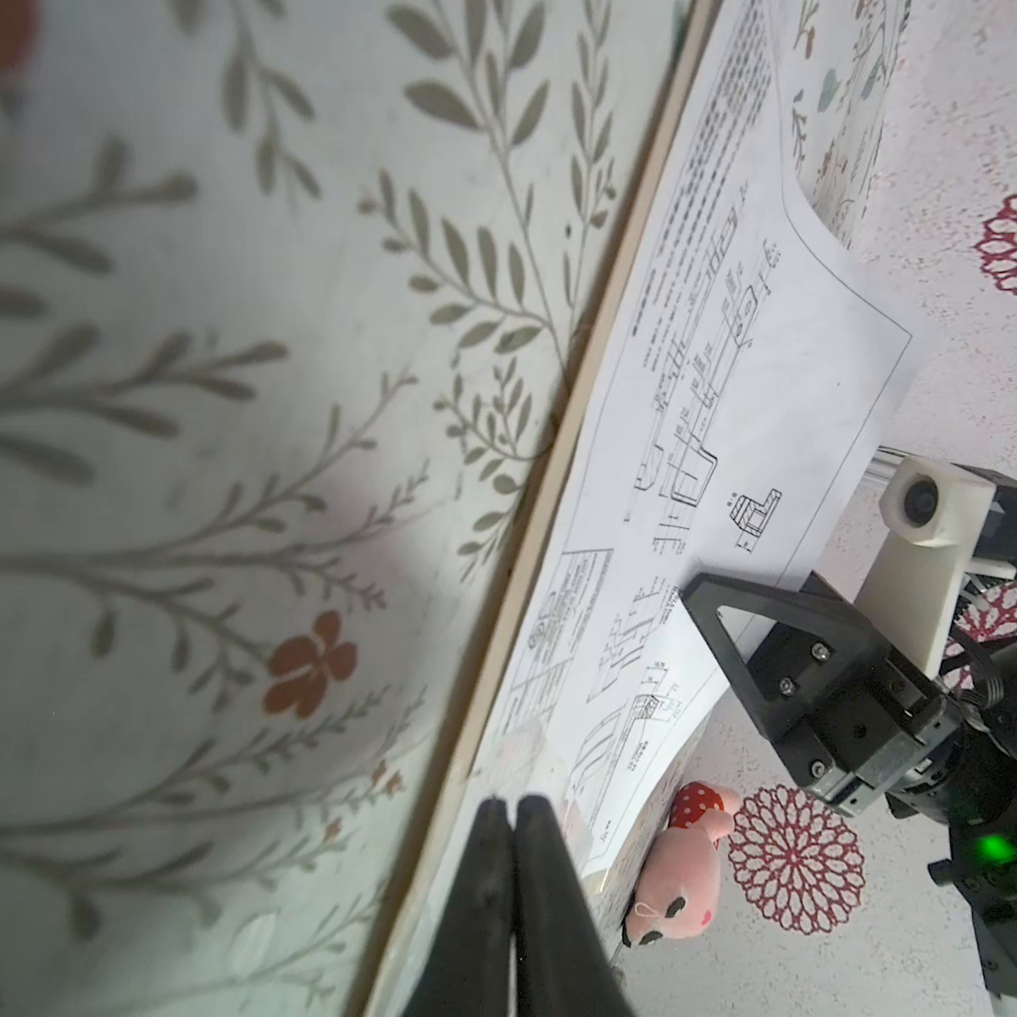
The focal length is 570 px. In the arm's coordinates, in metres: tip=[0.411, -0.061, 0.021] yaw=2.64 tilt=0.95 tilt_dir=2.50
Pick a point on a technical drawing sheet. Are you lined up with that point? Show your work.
Technical drawing sheet: at (763, 358)
Going straight down, the gripper lands at: (419, 759)
Offset right in the image ~ 0.180 m
Offset up in the image ~ 0.022 m
Image right, in the arm's axes = (cos(yaw), sin(yaw)) = (cos(2.64), sin(2.64)) = (-0.877, 0.481)
Image up, in the arm's axes = (-sin(yaw), cos(yaw)) = (-0.481, -0.877)
Move = offset right * image right + offset up * image up = 0.180 * (-0.877, 0.481) + 0.022 * (-0.481, -0.877) = (-0.168, 0.067) m
New position = tip + move = (0.411, -0.061) + (-0.168, 0.067) = (0.243, 0.006) m
Length of the move = sqrt((-0.168)**2 + 0.067**2) = 0.181 m
Lined up (within 0.02 m)? 0.181 >= 0.02, so no
